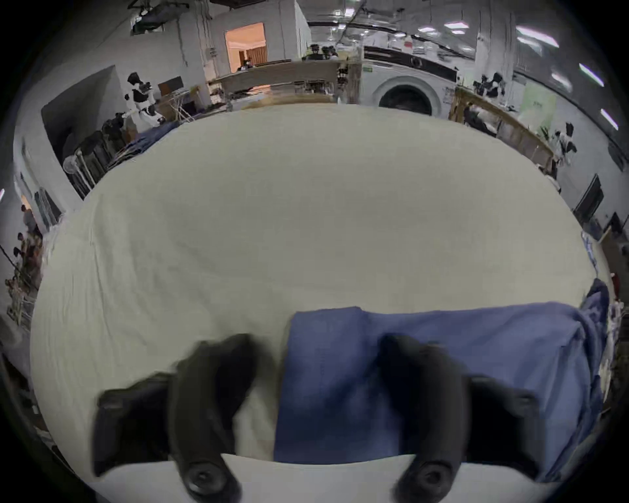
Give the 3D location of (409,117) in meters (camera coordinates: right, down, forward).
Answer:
(0.291, -0.413, 0.426)

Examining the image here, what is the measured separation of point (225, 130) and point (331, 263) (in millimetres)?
440

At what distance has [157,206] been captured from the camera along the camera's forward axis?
0.19 m

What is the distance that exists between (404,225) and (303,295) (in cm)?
11.0

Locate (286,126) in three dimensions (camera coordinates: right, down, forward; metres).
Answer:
(-0.058, -0.259, 0.327)

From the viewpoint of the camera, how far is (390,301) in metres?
0.12

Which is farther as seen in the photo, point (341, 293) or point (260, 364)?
point (341, 293)

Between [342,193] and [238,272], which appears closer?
[238,272]

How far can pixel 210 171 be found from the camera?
22.7 cm

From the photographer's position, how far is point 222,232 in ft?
0.52

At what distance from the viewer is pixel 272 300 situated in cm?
12.1

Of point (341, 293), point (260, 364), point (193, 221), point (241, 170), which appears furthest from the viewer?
point (241, 170)

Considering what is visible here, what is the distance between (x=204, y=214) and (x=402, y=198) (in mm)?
212

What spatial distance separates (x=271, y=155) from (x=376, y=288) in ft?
0.76

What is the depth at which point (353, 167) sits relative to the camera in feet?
0.71

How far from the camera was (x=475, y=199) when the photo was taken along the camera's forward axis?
0.621ft

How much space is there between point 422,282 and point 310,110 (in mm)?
526

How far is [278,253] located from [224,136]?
0.35 meters

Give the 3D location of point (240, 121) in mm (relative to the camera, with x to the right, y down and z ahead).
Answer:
(-197, -347, 392)

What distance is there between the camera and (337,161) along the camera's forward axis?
227mm

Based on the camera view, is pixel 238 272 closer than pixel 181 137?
Yes

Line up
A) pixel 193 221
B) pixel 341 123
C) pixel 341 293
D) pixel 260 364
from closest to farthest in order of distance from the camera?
pixel 260 364, pixel 341 293, pixel 193 221, pixel 341 123

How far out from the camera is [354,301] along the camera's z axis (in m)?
0.12
